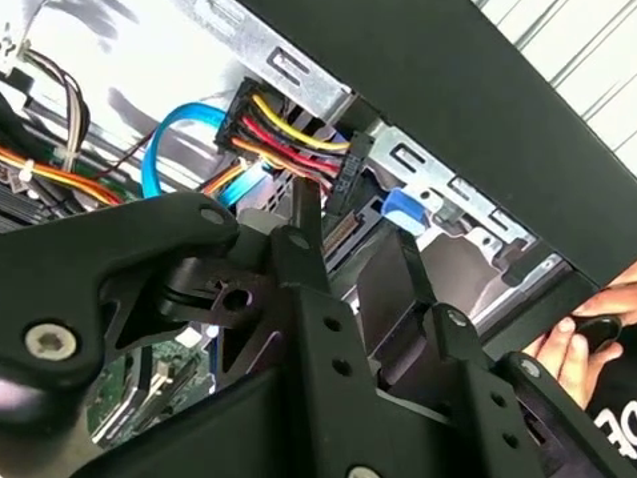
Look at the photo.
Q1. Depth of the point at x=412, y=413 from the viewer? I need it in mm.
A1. 89 mm

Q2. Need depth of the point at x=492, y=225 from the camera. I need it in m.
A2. 0.19 m

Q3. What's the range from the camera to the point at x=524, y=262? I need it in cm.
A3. 20 cm

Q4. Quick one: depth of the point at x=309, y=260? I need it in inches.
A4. 4 in

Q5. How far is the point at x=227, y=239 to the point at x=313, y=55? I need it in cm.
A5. 6 cm

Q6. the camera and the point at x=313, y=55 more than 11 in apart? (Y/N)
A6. N

